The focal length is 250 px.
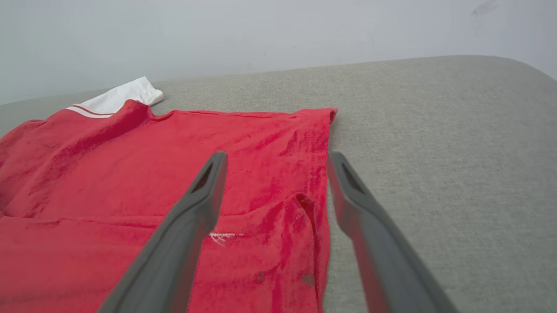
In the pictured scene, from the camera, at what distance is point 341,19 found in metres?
0.489

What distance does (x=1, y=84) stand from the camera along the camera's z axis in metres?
0.645

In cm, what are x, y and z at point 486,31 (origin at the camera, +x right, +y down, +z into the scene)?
(41.7, -25.0, 48.3)

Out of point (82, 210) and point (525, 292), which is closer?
point (525, 292)

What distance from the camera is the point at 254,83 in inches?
14.60

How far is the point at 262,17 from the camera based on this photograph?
1.622 ft

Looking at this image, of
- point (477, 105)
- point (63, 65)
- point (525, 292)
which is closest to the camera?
point (525, 292)

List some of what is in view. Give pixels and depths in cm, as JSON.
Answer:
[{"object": "garment", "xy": [152, 158], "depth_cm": 26.2}]

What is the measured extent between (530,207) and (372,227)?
0.194m

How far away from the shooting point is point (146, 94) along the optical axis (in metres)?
0.364

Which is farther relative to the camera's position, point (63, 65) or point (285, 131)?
point (63, 65)

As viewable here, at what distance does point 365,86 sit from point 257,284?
10.46 inches

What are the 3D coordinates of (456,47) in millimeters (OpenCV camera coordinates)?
(369, -227, 507)

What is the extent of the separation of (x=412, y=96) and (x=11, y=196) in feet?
1.467

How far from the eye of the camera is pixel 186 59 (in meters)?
0.562

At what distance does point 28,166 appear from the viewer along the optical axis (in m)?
0.266

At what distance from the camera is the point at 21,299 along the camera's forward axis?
171 millimetres

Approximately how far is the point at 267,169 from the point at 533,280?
19.4 centimetres
